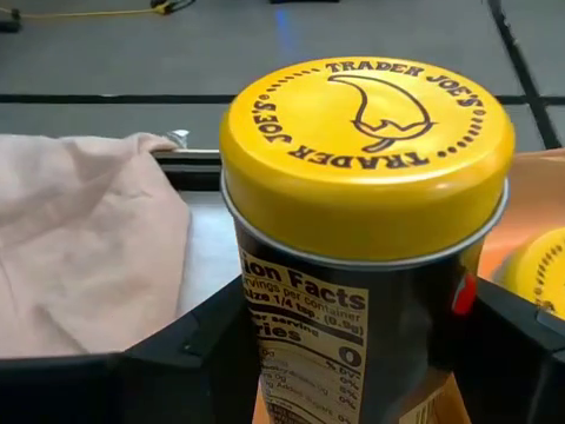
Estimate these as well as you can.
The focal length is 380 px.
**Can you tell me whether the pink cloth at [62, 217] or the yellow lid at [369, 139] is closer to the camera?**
From the camera's viewpoint, the closer of the pink cloth at [62, 217] and the yellow lid at [369, 139] is the yellow lid.

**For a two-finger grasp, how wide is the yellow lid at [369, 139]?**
The yellow lid at [369, 139] has a width of 5cm.

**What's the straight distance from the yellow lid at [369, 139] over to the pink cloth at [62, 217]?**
The pink cloth at [62, 217] lies at a distance from the yellow lid at [369, 139] of about 25cm.

